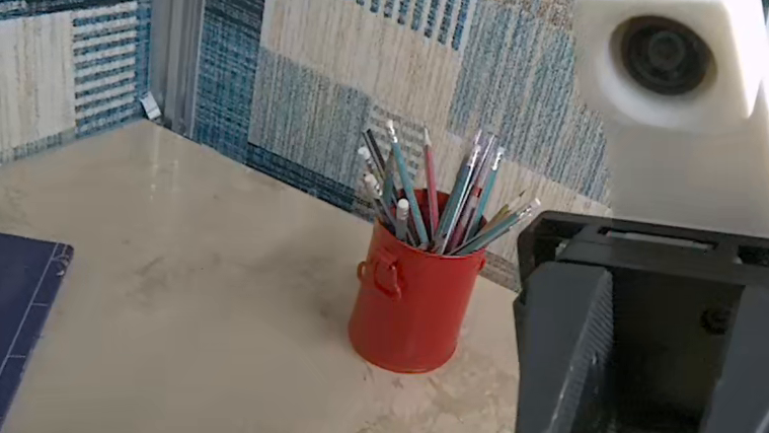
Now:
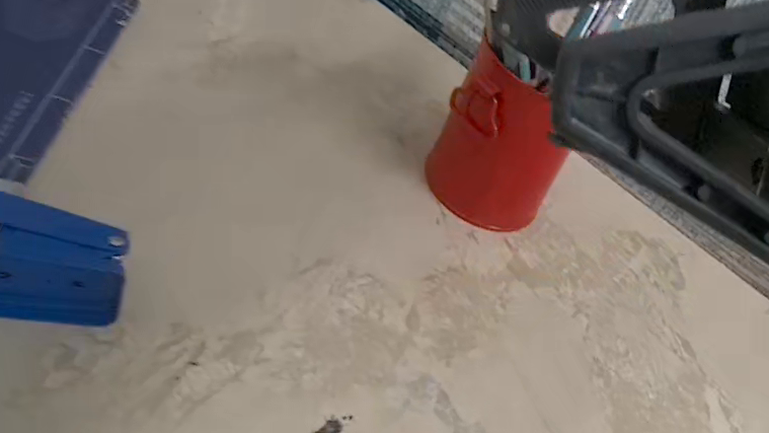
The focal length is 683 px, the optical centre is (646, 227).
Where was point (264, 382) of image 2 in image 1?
out of view
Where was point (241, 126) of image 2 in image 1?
[178, 337]
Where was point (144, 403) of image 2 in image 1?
out of view
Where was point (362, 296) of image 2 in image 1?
out of view
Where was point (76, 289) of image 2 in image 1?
out of view
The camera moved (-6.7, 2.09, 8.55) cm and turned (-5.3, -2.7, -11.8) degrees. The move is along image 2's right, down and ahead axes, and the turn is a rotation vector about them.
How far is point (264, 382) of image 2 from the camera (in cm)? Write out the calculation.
In image 1: out of view, so can't triangulate
Depth ≈ 33.9 cm
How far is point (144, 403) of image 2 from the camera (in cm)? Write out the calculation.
In image 1: out of view, so can't triangulate
Depth ≈ 30.4 cm
